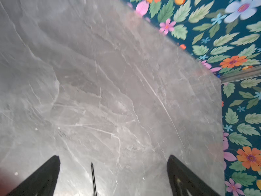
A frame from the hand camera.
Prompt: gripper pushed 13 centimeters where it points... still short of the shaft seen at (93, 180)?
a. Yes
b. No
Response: b

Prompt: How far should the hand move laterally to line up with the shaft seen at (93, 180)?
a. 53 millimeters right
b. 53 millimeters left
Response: b

